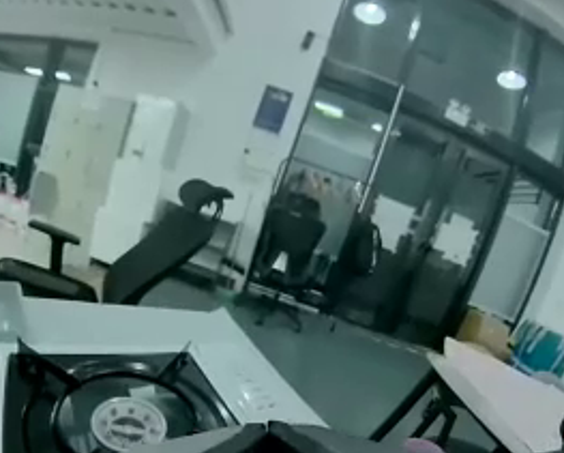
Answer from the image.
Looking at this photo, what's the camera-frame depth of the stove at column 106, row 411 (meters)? roughly 0.24m
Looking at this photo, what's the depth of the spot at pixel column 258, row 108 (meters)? roughly 3.26m
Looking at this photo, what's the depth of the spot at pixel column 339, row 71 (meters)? roughly 3.44m
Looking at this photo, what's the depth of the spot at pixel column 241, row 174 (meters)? roughly 3.28m
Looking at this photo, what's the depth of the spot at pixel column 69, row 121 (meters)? roughly 2.83m
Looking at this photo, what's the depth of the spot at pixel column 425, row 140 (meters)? roughly 3.55m
